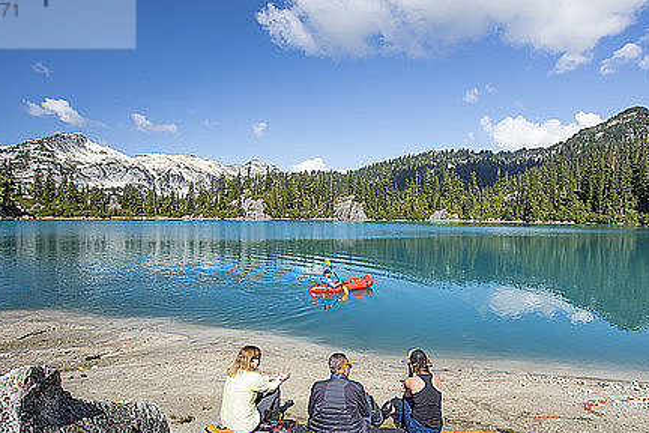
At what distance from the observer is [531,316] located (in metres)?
24.5

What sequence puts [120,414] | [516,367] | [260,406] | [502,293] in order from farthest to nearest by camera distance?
[502,293] > [516,367] > [260,406] > [120,414]

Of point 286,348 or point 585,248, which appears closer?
point 286,348

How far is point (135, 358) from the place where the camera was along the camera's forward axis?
54.7 feet

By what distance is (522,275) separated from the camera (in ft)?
129

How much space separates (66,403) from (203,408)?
660 centimetres

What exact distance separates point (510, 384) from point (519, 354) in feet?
17.5

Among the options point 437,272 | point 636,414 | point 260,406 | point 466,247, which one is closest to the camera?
point 260,406

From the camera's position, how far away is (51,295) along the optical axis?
30.0 meters

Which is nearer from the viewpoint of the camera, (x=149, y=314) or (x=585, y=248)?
(x=149, y=314)

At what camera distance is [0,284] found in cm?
3272

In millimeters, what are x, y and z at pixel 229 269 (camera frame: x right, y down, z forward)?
(-8881, 5189, 42431)

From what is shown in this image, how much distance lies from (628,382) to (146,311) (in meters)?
23.9

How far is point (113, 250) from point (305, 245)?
26.7m

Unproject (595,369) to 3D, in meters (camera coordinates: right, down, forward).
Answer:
(10.65, 6.01, 16.19)

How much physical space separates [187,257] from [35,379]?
4938cm

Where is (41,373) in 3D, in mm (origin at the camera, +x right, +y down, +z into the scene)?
(-3193, 1803, 5210)

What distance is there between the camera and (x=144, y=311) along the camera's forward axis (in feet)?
85.7

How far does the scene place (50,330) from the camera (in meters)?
20.9

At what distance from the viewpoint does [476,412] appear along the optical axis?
10794mm

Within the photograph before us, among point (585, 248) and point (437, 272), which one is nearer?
point (437, 272)

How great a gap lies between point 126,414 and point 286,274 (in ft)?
111

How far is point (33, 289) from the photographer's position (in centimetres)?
3172
